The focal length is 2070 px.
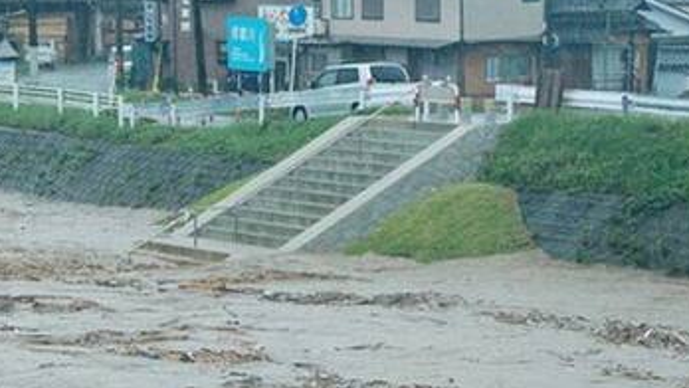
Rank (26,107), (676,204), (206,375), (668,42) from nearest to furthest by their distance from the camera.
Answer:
(206,375) < (676,204) < (26,107) < (668,42)

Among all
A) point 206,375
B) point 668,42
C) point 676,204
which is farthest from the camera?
point 668,42

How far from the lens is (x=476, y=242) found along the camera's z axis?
31.6 m

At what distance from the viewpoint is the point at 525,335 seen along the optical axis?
81.5 feet

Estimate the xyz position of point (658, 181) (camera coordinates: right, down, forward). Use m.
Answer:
(4.63, -0.19, 30.74)

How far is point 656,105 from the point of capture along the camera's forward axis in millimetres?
34279

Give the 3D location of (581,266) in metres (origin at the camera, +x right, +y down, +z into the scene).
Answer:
(3.45, 1.06, 30.31)

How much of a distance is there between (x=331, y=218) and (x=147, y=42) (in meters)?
29.1

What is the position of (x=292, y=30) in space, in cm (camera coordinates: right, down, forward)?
(-117, -364, 4621)

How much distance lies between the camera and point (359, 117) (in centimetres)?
3749

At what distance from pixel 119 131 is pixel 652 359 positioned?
20.9 m

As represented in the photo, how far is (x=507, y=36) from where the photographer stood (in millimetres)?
53411

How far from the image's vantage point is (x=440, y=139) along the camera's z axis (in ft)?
115

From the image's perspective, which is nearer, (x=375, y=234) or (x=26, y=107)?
(x=375, y=234)

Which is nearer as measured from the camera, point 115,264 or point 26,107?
point 115,264

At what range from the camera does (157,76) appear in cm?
5623

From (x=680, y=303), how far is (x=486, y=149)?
318 inches

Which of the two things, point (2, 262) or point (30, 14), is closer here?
point (2, 262)

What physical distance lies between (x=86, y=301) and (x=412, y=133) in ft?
31.2

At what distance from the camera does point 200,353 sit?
23.5 metres

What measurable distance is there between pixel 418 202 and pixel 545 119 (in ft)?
9.57

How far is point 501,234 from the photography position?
31.8 meters

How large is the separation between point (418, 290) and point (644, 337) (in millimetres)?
5015
